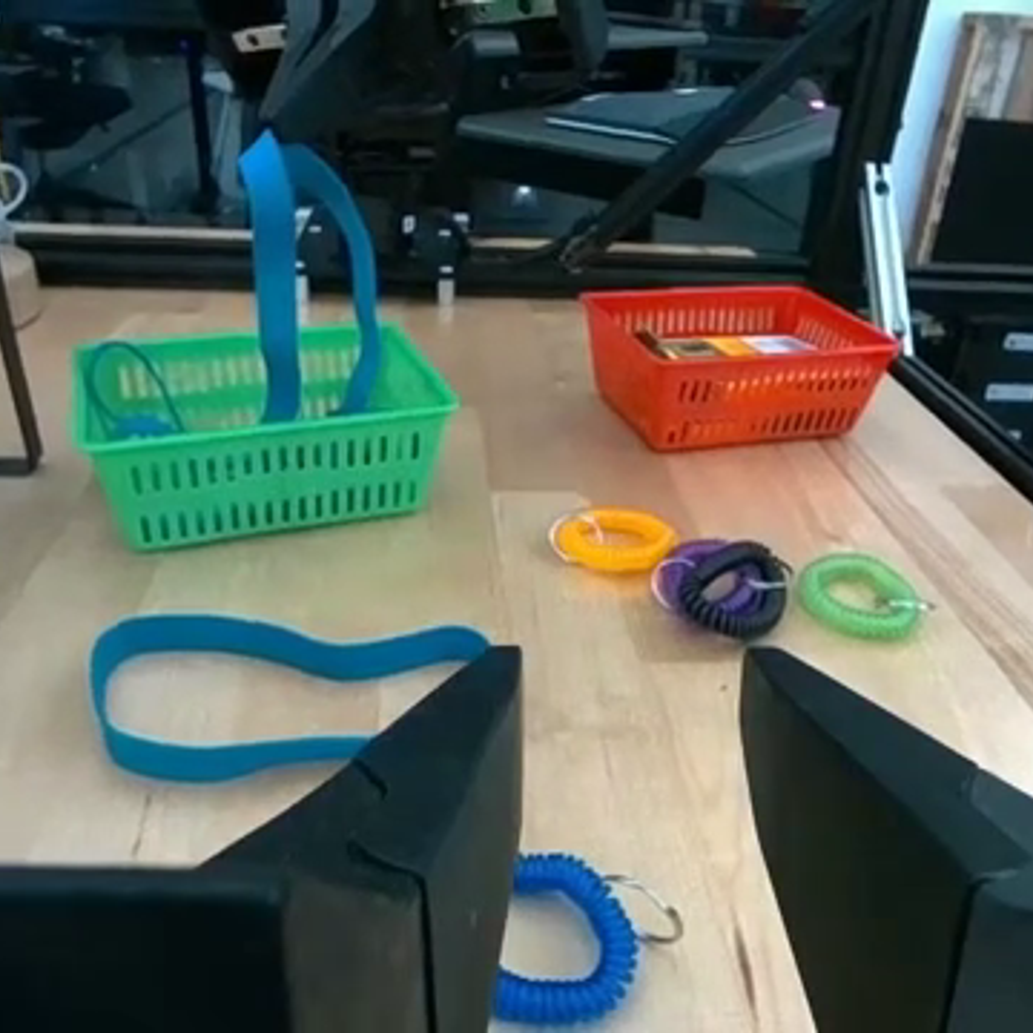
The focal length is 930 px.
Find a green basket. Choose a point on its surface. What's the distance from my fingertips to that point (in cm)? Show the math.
Where the fingertips would meet: at (625, 690), depth: about 11.0 cm
Green basket: at (233, 477), depth: about 40.5 cm
Ahead = object depth - fingertip depth = 40.5 - 11.0 = 29.5 cm
Right of the fingertips: about -14.3 cm
Down from the fingertips: about -4.1 cm
Total distance = sqrt(ahead^2 + right^2 + down^2) = sqrt(29.5^2 + (-14.3)^2 + (-4.1)^2) = 33.0 cm
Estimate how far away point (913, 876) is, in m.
0.066
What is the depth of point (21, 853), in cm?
27.9
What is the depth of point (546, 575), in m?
0.423
